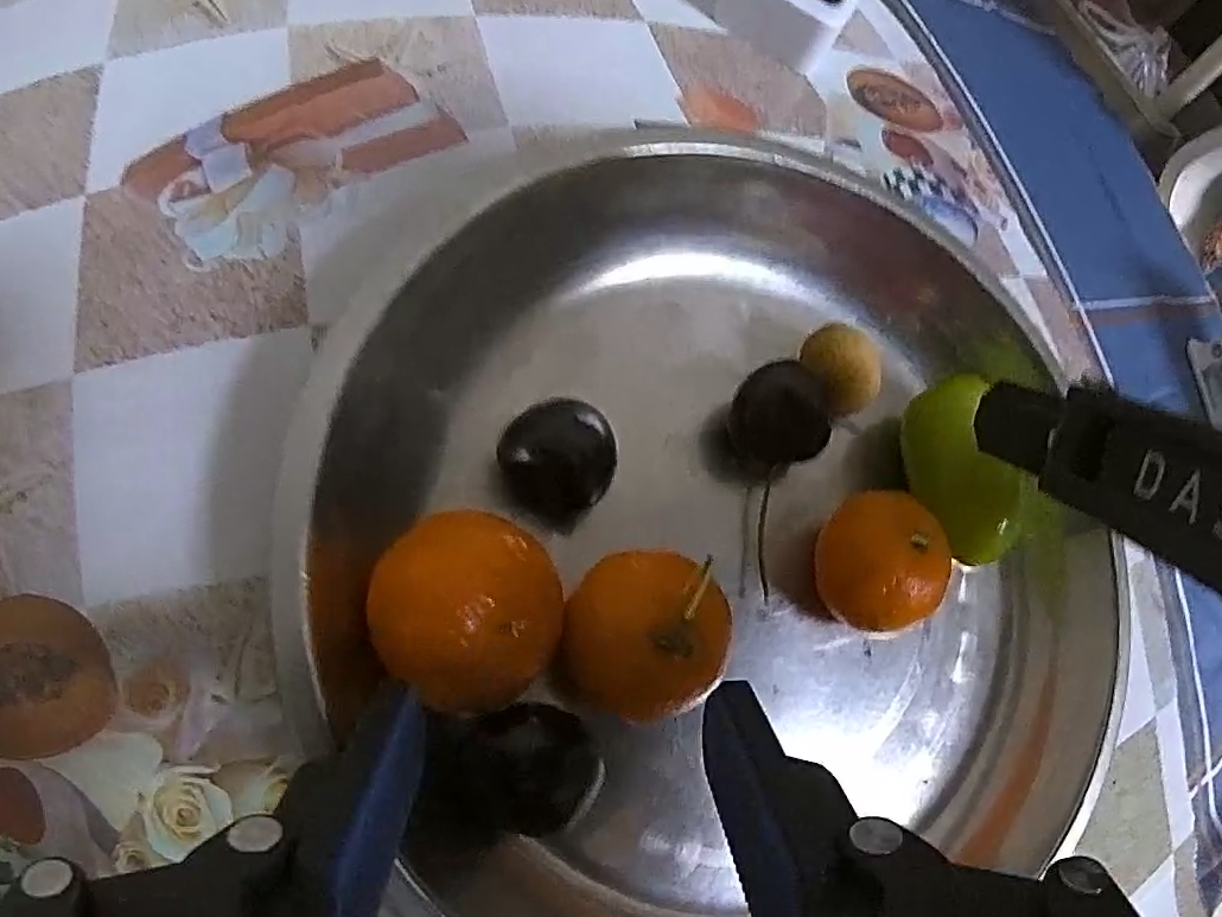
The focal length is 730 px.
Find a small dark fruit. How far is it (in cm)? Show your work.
Position in the image: (559, 447)
Edges: (516, 499), (601, 414)
Span in pixels = sqrt((601 - 516)^2 + (499 - 414)^2) = 120 px
Actual span ≈ 2.7 cm
Depth = focal length * actual span / span in pixels = 730 * 2.7 / 120 = 16.4 cm
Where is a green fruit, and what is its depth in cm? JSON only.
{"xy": [981, 496], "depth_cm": 16.6}
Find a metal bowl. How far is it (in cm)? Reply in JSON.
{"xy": [625, 276], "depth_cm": 19.0}
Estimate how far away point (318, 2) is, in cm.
20.2
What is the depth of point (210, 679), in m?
0.147
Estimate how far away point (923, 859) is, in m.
0.067
